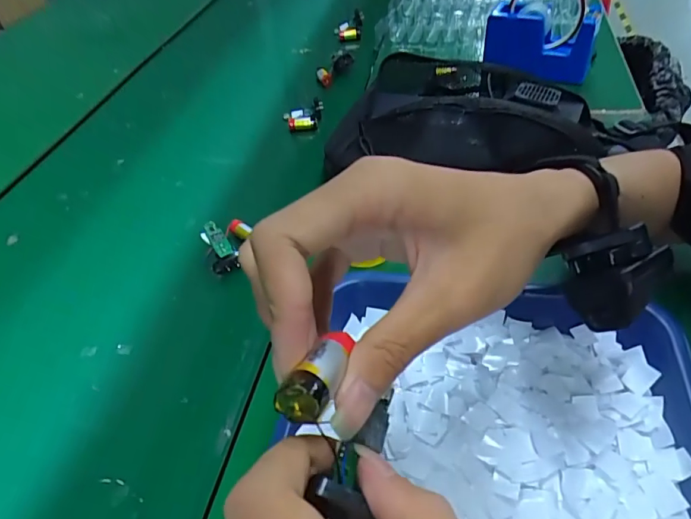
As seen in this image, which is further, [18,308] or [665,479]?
[18,308]

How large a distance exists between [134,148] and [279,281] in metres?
0.534

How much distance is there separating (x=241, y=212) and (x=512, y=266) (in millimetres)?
451

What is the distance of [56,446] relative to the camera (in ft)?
1.086

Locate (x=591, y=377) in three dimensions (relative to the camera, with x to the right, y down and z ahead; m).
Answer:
(0.165, 0.079, 0.303)

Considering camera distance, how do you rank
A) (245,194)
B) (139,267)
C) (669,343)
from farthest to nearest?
(245,194) > (139,267) > (669,343)

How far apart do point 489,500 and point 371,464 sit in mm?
145

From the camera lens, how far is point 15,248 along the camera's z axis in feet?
1.603

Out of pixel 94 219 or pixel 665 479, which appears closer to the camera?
pixel 665 479

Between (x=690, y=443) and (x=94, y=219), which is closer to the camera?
(x=690, y=443)

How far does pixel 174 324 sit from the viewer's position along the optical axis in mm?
399

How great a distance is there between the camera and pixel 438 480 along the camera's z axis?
258 mm

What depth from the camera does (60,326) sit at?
0.410 meters

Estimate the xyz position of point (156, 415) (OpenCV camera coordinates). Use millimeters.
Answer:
(-143, 118, 340)

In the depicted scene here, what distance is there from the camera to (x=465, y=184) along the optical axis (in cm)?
16.6

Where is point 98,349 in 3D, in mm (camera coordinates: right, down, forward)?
(-212, 77, 388)

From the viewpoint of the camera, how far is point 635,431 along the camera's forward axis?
0.273 metres

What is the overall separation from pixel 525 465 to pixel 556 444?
0.025m

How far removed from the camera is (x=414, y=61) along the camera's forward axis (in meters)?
0.488

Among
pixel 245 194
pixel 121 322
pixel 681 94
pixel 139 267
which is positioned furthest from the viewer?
pixel 681 94

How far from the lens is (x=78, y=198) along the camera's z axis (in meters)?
0.533

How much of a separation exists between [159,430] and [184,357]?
61mm

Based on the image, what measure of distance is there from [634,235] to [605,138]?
0.998 feet
